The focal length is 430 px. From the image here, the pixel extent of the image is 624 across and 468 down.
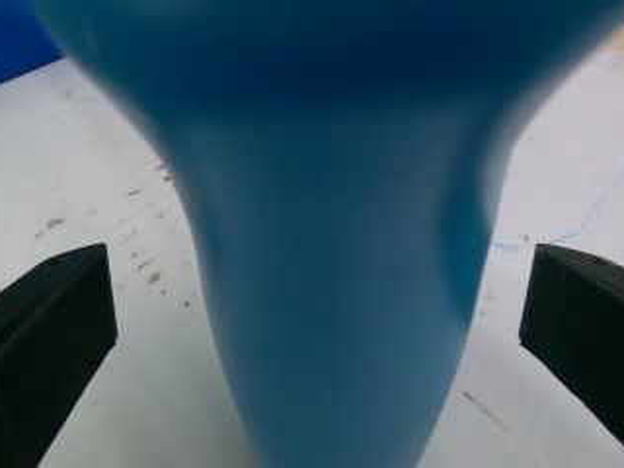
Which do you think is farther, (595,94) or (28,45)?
(28,45)

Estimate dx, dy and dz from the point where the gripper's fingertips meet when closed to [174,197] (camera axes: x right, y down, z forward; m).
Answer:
(-0.072, -0.026, 0.108)

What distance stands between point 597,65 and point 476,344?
8.75 inches

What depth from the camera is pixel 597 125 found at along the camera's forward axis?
9.44 inches

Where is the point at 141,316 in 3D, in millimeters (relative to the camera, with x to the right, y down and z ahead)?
(-72, 35, 173)

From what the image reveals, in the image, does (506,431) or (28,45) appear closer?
(506,431)

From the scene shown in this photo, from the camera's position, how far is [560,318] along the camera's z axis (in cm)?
8.6

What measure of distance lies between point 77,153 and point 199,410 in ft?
0.62

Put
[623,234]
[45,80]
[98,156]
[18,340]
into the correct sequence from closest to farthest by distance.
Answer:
[18,340] < [623,234] < [98,156] < [45,80]

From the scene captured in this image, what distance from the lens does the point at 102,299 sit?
0.274 feet

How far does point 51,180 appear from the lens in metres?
0.24

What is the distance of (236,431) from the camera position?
0.14 metres

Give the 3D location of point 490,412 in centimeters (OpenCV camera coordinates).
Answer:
(5.8, 5.9, 14.4)

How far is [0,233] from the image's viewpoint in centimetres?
21.0

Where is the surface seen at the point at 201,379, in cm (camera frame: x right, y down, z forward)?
(-4.1, 5.4, 15.5)

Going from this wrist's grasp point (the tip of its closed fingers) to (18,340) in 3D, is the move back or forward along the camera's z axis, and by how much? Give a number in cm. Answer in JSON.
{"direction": "back", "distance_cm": 5.4}

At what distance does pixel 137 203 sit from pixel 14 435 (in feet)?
0.58

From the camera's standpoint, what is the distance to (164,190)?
22.5 cm

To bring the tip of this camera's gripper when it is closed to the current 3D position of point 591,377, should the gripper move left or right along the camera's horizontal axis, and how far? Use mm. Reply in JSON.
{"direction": "right", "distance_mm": 51}

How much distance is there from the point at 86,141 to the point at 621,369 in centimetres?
28.2

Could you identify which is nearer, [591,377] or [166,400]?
[591,377]

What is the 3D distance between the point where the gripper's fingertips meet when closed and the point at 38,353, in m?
0.07

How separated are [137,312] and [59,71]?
0.26 m

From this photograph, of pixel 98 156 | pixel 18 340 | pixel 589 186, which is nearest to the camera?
pixel 18 340

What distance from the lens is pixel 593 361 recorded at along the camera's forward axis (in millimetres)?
80

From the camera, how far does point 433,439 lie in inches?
5.49

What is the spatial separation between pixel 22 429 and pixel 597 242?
8.23 inches
